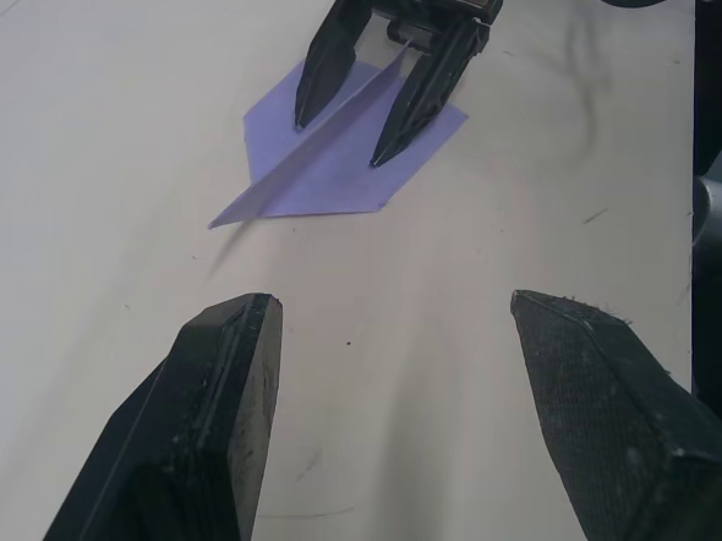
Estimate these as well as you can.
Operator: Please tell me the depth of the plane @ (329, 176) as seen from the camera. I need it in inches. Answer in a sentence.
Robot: The distance between the camera and the plane @ (329, 176) comes out to 9.0 inches.
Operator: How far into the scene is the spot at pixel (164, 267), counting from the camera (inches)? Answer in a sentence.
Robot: From where the picture was taken, the spot at pixel (164, 267) is about 8.3 inches away.
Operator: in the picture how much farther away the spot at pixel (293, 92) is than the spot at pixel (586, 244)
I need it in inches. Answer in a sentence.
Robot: Seen from the camera, the spot at pixel (293, 92) lies further off than the spot at pixel (586, 244) by about 1.6 inches.
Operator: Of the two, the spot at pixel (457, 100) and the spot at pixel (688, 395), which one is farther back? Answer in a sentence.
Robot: Between the spot at pixel (457, 100) and the spot at pixel (688, 395), the more distant from the lens is the spot at pixel (457, 100).
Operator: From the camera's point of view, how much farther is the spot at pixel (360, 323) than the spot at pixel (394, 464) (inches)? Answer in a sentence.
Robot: Relative to the camera, the spot at pixel (360, 323) is deeper than the spot at pixel (394, 464) by 1.0 inches.
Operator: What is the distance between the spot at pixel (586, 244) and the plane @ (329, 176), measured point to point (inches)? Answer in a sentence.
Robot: The Euclidean distance from the spot at pixel (586, 244) to the plane @ (329, 176) measures 4.7 inches.
